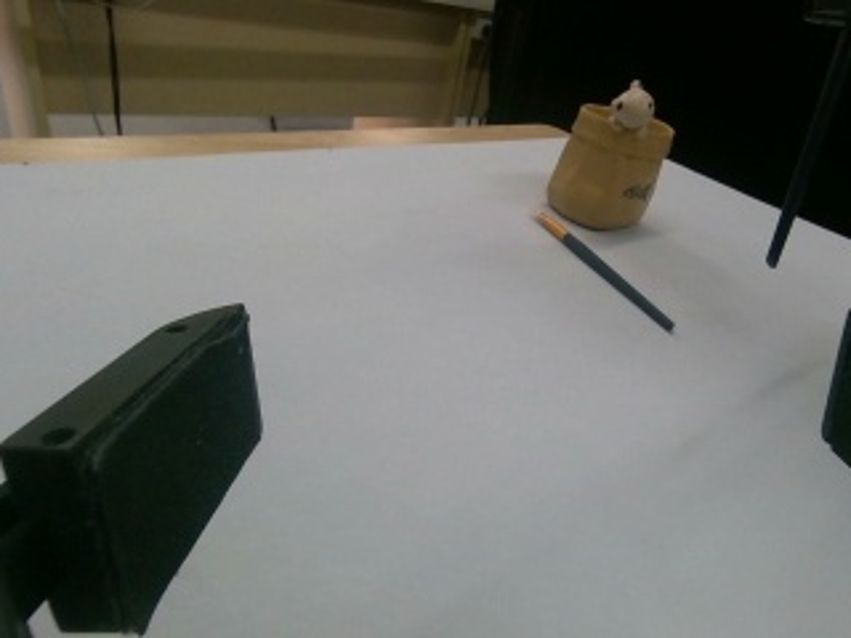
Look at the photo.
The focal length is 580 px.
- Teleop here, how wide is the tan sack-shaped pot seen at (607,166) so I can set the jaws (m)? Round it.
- 0.07 m
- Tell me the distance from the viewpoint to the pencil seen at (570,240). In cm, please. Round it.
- 39 cm
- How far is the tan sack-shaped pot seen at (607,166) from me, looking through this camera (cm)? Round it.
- 41 cm
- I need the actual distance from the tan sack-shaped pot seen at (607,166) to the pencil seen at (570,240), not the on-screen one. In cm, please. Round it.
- 7 cm
